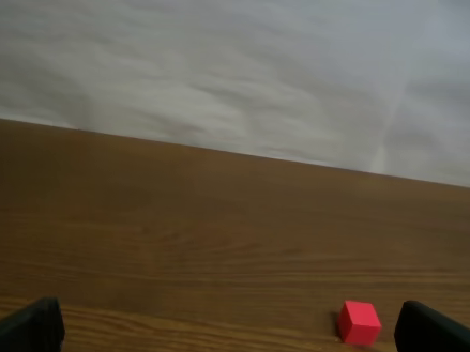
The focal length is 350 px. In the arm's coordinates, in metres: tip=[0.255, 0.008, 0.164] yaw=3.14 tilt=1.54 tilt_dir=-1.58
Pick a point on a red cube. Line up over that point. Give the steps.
Red cube: at (359, 321)
Spot straight below the gripper: below the picture
Error right in the picture ≈ 0.130 m
Error up in the picture ≈ 0.149 m
Picture right, in the arm's axes = (cos(yaw), sin(yaw)) = (cos(3.14), sin(3.14)) = (-1.000, 0.002)
Picture up, in the arm's axes = (-sin(yaw), cos(yaw)) = (-0.002, -1.000)
Move = error right × picture right + error up × picture up = 0.130 × (-1.000, 0.002) + 0.149 × (-0.002, -1.000) = (-0.130, -0.149) m
Target = tip + move = (0.255, 0.008) + (-0.130, -0.149) = (0.125, -0.141) m
Length of the move = √((-0.130)² + (-0.149)²) = 0.198 m
Already lined up (within 0.02 m)? 0.198 ≥ 0.02, so no
